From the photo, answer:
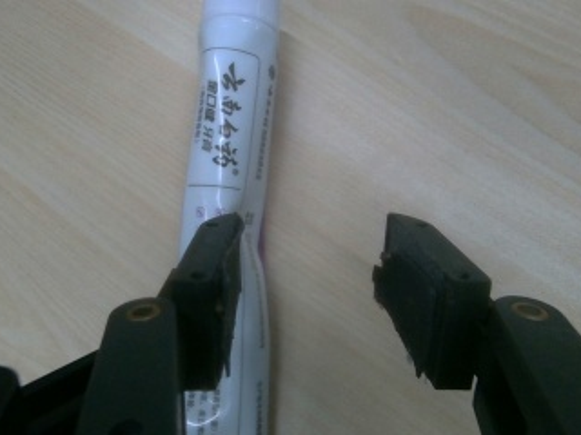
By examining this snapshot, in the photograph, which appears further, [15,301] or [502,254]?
[15,301]

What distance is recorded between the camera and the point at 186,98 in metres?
0.16

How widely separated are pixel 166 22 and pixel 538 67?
147mm

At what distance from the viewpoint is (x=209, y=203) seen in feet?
0.40

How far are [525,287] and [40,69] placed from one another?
0.709ft

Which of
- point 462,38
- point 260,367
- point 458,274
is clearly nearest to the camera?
point 458,274

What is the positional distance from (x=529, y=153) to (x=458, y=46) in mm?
47

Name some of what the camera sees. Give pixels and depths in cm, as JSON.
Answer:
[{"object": "white toothpaste tube", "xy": [229, 136], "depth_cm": 12.2}]

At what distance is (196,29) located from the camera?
0.16 metres

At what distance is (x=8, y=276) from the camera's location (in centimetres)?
16.4

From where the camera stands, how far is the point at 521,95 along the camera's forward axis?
0.471 feet

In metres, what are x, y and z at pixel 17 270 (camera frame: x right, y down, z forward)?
(-0.117, 0.023, 0.163)

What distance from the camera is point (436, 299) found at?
0.07 metres

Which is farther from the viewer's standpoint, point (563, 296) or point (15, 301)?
point (15, 301)

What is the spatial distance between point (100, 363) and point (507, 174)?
5.50 inches

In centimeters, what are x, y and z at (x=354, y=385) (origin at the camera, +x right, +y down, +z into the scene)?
(2.3, 6.0, 14.1)

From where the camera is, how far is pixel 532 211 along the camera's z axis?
13.9 centimetres

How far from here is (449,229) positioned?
142 mm
